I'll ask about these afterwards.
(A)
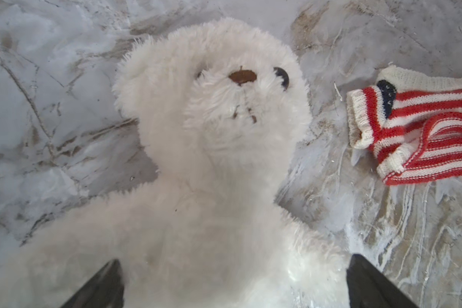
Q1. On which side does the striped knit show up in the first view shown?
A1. Right

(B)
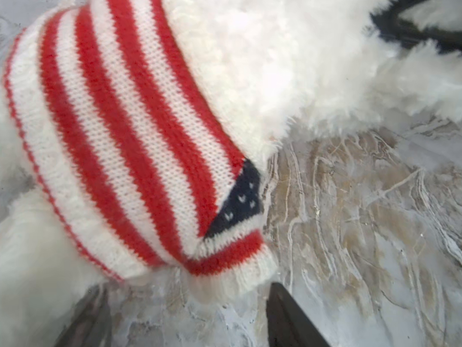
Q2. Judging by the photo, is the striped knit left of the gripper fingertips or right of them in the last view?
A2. Left

